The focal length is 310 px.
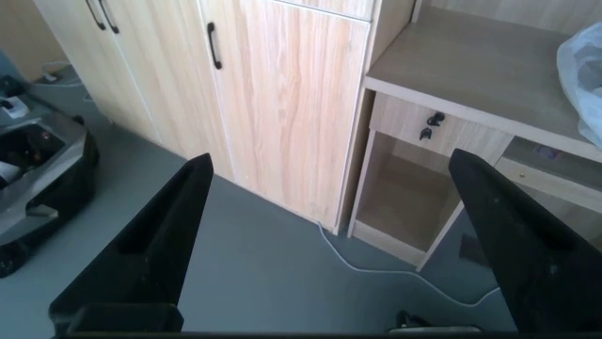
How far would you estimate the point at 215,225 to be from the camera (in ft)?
3.588

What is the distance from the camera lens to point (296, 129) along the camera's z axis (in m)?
0.810

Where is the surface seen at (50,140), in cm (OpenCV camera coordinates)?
(-84.8, -12.4, 105.7)

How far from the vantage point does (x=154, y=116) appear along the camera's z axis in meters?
1.109

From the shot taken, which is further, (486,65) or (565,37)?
(565,37)

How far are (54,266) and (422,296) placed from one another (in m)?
1.171

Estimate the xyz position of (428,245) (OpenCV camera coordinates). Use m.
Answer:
(0.395, 0.209, 0.945)

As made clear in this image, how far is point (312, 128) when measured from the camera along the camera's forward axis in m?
0.782

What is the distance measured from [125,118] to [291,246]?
83.2 centimetres

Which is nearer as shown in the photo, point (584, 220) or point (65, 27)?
point (584, 220)

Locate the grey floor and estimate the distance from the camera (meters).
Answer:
[255, 273], 0.993 meters

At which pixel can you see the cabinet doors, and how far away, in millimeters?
(282, 95), 757 millimeters

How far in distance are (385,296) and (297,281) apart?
273mm

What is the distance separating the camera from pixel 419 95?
598mm

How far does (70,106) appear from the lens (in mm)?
1458

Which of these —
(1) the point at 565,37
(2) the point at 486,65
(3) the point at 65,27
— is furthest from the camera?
(3) the point at 65,27

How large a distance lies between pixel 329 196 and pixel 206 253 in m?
0.456

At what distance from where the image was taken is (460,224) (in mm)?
1099

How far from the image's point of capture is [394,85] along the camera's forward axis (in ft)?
2.002
